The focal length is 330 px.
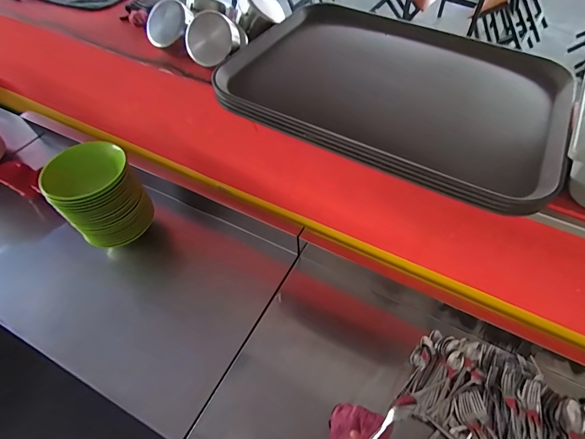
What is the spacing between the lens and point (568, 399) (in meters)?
0.62

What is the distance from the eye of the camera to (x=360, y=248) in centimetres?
84.7

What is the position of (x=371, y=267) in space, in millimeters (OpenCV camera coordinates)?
(210, 127, 862)

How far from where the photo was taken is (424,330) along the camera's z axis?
81.8 cm

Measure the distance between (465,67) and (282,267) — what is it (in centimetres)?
65.1

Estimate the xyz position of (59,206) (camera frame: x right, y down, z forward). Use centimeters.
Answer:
(-50.2, -2.8, 76.9)

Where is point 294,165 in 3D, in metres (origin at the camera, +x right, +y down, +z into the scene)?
(0.008, -0.124, 0.773)

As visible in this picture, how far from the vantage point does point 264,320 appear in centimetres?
80.9

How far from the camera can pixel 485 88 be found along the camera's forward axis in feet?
2.42

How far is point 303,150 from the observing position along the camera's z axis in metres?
0.73

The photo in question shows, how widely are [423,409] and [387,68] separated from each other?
0.74 meters

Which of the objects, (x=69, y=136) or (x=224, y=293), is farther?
(x=69, y=136)

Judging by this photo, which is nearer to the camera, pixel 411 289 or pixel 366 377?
pixel 366 377

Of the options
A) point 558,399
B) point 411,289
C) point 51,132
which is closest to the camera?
point 558,399

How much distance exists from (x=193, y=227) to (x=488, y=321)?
3.108 ft

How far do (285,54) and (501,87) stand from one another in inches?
19.32

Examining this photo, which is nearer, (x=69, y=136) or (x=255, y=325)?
(x=255, y=325)

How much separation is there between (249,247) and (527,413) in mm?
709

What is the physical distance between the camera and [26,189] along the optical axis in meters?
1.04

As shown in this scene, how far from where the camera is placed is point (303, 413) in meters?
0.72

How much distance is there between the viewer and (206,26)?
0.64 m

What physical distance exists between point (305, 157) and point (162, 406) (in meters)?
0.62

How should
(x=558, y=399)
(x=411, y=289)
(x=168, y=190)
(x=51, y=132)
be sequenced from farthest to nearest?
(x=51, y=132) > (x=168, y=190) > (x=411, y=289) > (x=558, y=399)
